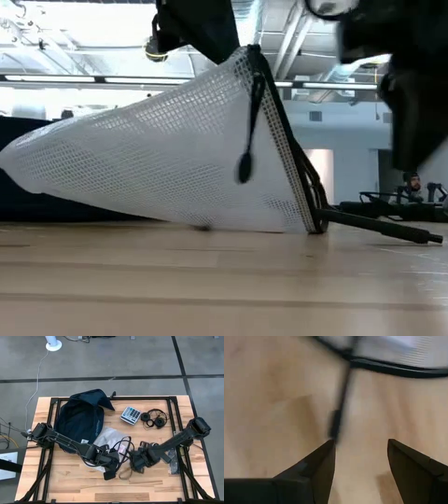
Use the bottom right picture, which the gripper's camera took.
Right or left: which way to slide the gripper toward the pen located at (340,406)? left
How far must the end effector move forward until its tips are level with the pen located at (340,406)? I need it in centimeters. No need to be exact. 6cm
Please tell me if, in the camera image, the end effector must shift up or down to be aimed at the pen located at (340,406). up
